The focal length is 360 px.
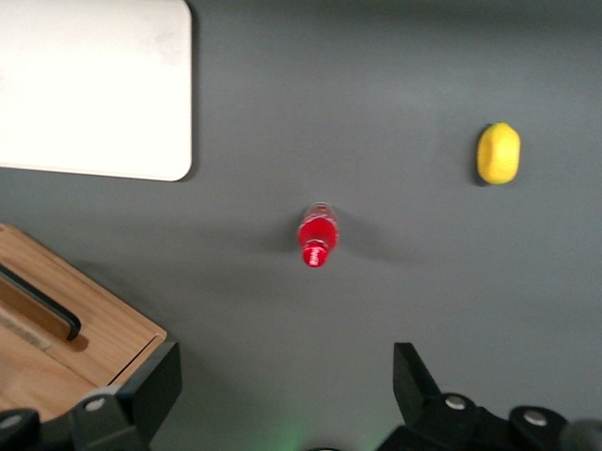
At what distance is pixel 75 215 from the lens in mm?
612

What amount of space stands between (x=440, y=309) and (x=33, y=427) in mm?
593

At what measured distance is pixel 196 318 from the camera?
641mm

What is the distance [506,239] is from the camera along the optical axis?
0.565 m

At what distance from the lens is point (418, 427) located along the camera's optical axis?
84 millimetres

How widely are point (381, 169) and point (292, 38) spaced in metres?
0.231

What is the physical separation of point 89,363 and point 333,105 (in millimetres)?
508

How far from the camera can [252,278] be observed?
615 millimetres

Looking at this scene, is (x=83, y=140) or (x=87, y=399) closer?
(x=87, y=399)

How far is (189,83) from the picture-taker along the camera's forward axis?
0.544 m

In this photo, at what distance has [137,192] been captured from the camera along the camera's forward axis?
59.3cm

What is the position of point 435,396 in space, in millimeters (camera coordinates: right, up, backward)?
(37, -49, -103)

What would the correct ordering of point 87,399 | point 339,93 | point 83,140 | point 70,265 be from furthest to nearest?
point 70,265
point 83,140
point 339,93
point 87,399

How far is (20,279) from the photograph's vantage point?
50.5 cm

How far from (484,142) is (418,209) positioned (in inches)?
5.23

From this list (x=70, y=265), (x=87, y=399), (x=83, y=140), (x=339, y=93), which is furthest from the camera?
(x=70, y=265)

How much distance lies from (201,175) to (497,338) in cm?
55.9

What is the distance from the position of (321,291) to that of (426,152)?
10.96 inches

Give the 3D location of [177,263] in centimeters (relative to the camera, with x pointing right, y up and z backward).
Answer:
(-21.9, -6.5, -61.8)

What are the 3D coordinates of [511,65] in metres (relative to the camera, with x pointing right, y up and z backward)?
(0.290, 0.227, -0.506)

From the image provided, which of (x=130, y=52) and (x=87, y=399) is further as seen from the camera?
(x=130, y=52)

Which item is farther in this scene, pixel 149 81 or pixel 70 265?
pixel 70 265

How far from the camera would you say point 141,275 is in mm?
629
